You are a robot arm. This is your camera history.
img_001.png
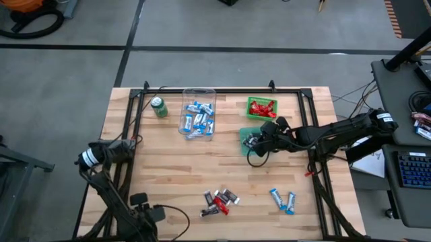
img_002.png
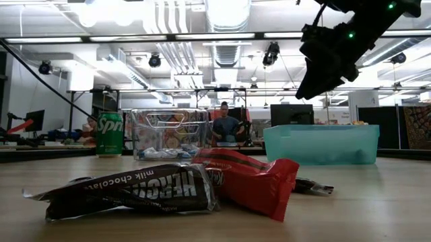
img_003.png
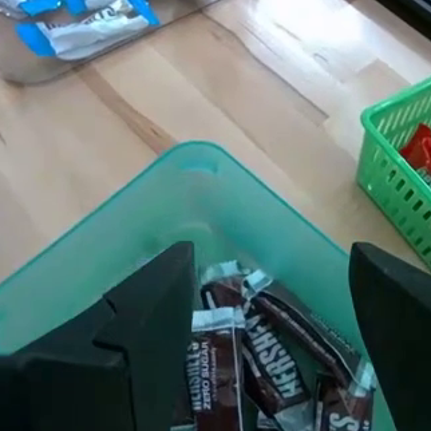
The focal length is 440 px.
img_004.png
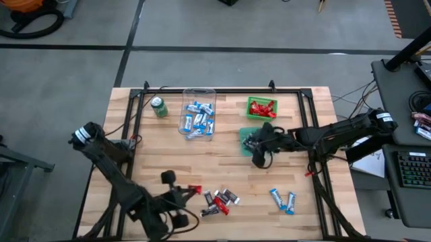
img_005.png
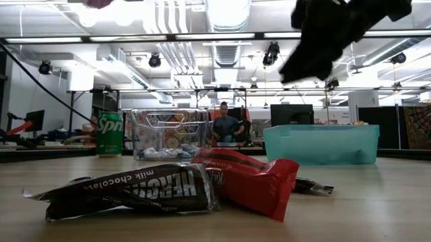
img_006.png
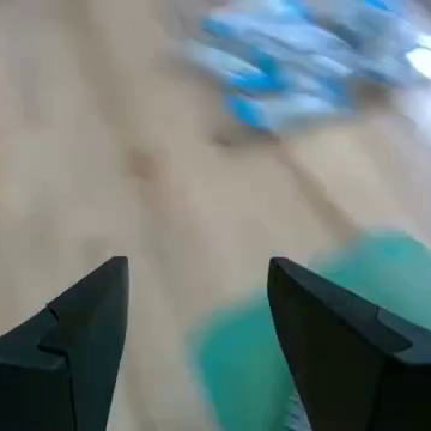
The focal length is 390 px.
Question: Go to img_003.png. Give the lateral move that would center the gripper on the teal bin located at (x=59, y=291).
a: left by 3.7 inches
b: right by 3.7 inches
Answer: a

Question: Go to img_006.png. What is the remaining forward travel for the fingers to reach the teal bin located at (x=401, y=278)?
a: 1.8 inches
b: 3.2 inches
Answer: b

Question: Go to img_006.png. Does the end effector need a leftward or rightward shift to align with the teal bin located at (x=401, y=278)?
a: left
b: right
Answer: b

